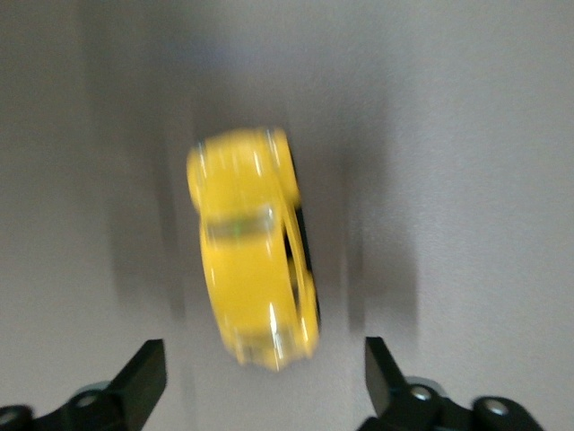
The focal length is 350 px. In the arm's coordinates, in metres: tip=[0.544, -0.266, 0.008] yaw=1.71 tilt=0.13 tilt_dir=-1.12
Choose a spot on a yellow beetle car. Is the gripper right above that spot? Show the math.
Yellow beetle car: pixel (244, 189)
Going straight down, the gripper lands at: (266, 343)
Error right in the picture ≈ -0.004 m
Error up in the picture ≈ 0.074 m
Picture right, in the arm's axes = (cos(yaw), sin(yaw)) = (cos(1.71), sin(1.71)) = (-0.139, 0.990)
Picture up, in the arm's axes = (-sin(yaw), cos(yaw)) = (-0.990, -0.139)
Move = error right · picture right + error up · picture up = -0.004 · (-0.139, 0.990) + 0.074 · (-0.990, -0.139) = (-0.073, -0.014) m
Target = tip + move = (0.544, -0.266) + (-0.073, -0.014) = (0.471, -0.280) m
Length of the move = √((-0.073)² + (-0.014)²) = 0.074 m
Lined up (within 0.02 m)? 0.074 ≥ 0.02, so no
